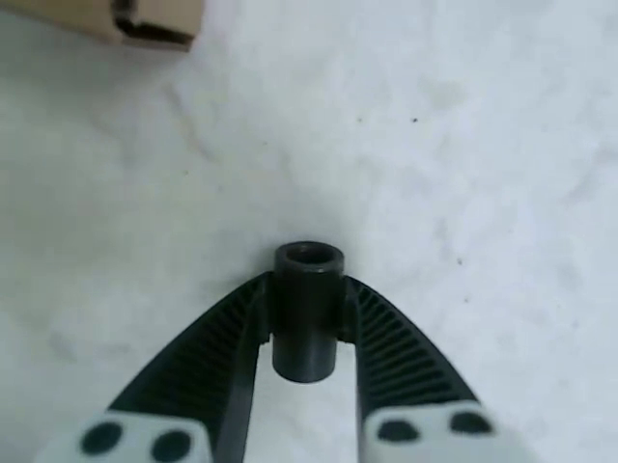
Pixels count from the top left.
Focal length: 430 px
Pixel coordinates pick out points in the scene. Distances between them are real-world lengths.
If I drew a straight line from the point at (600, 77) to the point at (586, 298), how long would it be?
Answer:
About 7.1 cm apart.
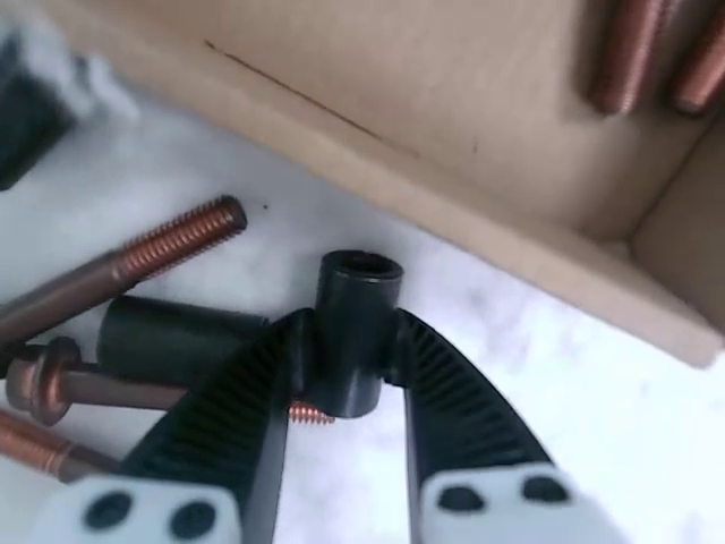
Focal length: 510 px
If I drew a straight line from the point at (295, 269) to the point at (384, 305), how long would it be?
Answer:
About 2.3 cm apart.
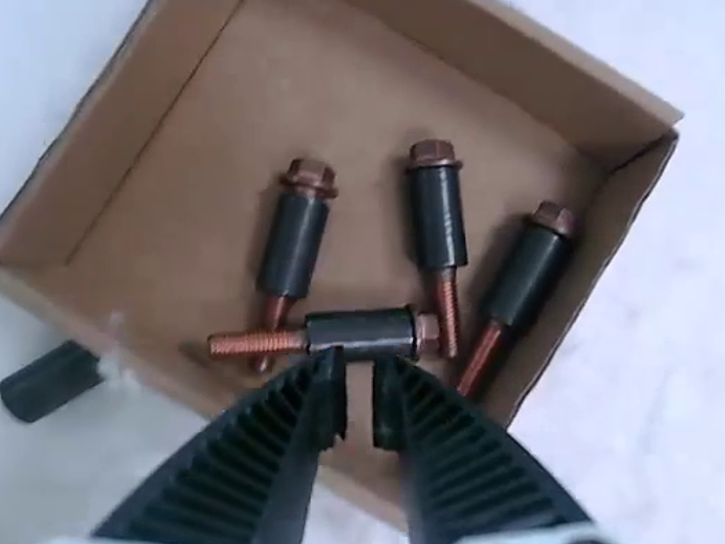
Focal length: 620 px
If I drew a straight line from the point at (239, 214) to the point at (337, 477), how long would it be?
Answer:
About 10.0 cm apart.
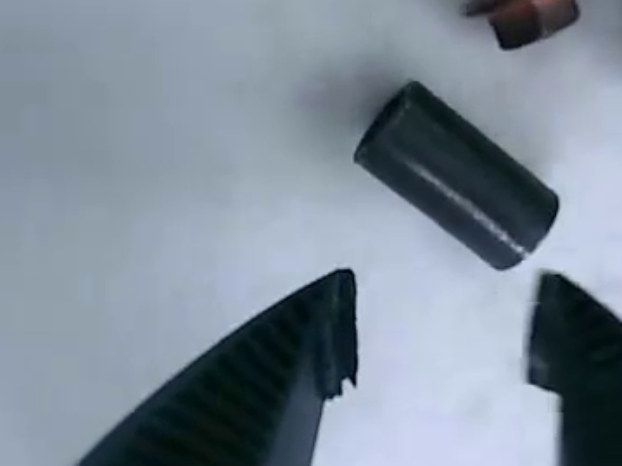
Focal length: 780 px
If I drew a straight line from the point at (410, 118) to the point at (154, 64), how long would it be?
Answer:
About 4.7 cm apart.
